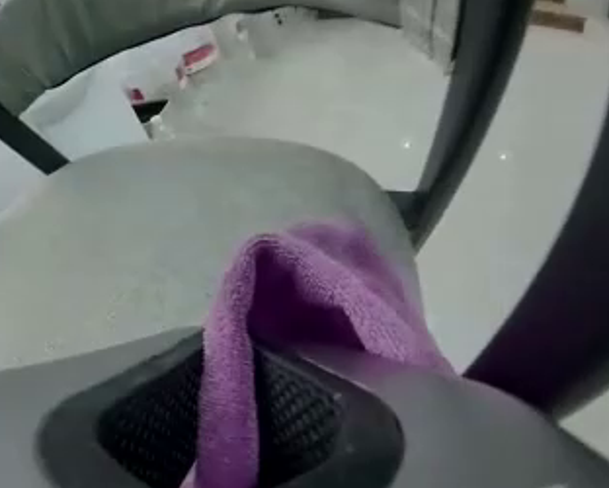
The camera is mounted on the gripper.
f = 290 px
What's the z-distance of the spot at (120,120) from the camera, in centimetres?
Answer: Around 65.2 cm.
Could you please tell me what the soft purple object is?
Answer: It is a purple cloth, which looks like a small towel.
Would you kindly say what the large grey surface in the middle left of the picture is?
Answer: It appears to be the seat of a chair.
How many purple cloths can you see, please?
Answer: Just one.
